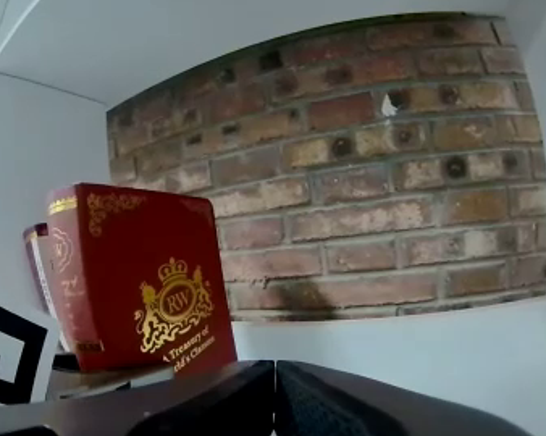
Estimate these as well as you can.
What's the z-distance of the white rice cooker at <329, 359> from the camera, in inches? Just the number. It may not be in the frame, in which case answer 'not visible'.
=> not visible
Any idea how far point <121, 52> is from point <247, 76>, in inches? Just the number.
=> 8.4
